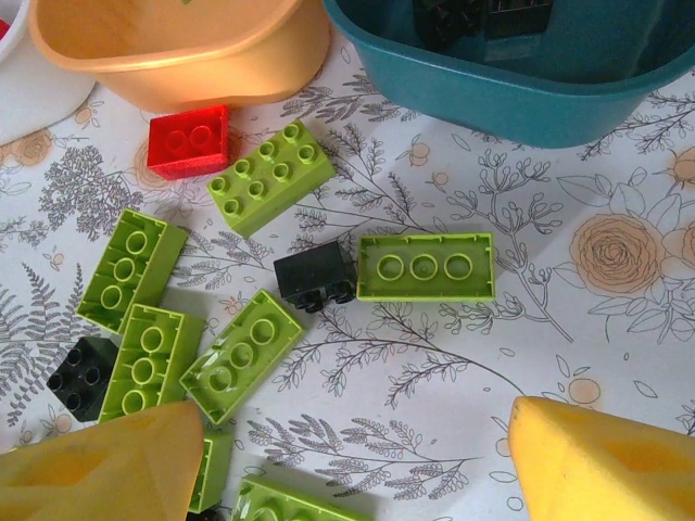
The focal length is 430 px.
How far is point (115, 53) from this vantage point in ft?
0.90

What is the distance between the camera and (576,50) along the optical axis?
22.0 centimetres

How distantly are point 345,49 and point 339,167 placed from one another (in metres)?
0.08

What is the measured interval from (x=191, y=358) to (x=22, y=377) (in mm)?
118

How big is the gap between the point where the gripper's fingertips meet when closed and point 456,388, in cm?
11.8

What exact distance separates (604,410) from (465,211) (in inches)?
4.32

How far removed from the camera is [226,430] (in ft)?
0.71

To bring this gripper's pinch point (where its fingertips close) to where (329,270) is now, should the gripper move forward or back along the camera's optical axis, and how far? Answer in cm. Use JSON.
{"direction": "forward", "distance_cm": 9.8}

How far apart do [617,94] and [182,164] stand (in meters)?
0.21

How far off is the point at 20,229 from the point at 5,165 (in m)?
0.05

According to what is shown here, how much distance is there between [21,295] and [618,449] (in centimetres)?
32.1

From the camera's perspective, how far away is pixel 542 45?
0.23 metres

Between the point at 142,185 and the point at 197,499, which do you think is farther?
the point at 142,185

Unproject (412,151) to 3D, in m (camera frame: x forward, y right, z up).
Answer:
(0.231, 0.033, 0.059)

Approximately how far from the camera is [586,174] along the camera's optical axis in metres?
0.21

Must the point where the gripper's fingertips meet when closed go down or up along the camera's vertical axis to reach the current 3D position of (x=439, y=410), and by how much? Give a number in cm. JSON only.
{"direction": "down", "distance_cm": 3.5}

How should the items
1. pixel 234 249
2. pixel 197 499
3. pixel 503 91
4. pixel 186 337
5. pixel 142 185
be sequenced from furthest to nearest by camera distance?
pixel 142 185, pixel 234 249, pixel 186 337, pixel 197 499, pixel 503 91

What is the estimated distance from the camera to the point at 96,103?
29.1cm

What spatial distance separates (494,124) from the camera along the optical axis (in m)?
0.20

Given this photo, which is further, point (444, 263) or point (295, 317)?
point (295, 317)

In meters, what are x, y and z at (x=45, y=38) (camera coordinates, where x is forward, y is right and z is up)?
(0.221, -0.161, 0.117)

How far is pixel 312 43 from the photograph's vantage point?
0.22 metres

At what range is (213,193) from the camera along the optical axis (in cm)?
22.9

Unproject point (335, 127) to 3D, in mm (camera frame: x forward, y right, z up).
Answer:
(245, -9, 77)

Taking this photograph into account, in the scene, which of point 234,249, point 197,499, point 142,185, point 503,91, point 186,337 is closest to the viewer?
point 503,91

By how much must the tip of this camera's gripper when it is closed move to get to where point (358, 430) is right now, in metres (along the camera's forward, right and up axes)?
(0.110, 0.003, -0.046)
